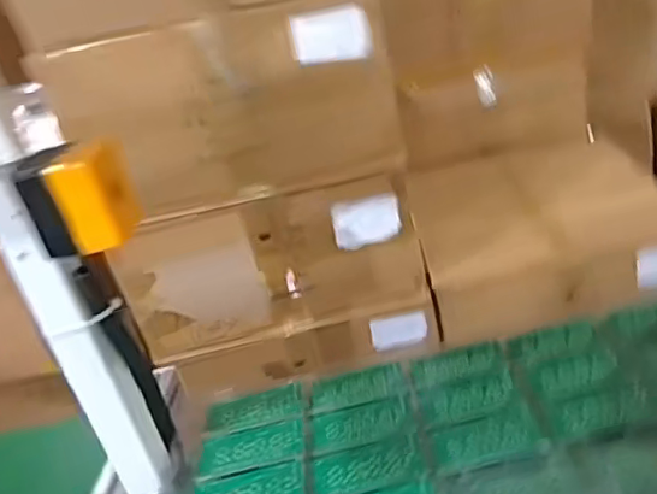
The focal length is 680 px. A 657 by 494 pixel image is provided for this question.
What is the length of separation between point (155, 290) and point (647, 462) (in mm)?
883

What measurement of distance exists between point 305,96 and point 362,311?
401mm

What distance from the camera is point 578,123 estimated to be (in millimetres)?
1741

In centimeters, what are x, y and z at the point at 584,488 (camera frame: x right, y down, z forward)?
(22.1, 20.9, 55.7)

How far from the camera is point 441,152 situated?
5.538ft

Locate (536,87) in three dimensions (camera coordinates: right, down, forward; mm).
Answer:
(529, -403, 1707)

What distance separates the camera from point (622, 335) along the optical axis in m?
0.726

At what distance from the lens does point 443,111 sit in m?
1.647

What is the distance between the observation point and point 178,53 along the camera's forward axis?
1.024 m

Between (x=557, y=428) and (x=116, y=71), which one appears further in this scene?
(x=116, y=71)

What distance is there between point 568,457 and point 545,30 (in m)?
1.302

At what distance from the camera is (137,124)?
42.11 inches

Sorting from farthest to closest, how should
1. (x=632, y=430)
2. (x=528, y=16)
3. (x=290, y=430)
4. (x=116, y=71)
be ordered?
(x=528, y=16)
(x=116, y=71)
(x=290, y=430)
(x=632, y=430)

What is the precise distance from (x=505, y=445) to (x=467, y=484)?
6.1 centimetres

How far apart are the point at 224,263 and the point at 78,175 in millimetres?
642

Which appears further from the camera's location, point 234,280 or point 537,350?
point 234,280

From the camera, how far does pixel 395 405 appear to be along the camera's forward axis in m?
0.719

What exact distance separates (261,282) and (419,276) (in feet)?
0.928

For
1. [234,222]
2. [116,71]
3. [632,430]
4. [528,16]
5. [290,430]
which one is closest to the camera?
[632,430]

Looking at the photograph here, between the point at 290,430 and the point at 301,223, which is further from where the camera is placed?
the point at 301,223

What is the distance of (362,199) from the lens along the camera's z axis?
116.3 cm

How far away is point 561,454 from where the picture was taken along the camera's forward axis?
1.961 ft

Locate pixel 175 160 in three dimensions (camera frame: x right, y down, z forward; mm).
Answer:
(-232, -130, 1105)
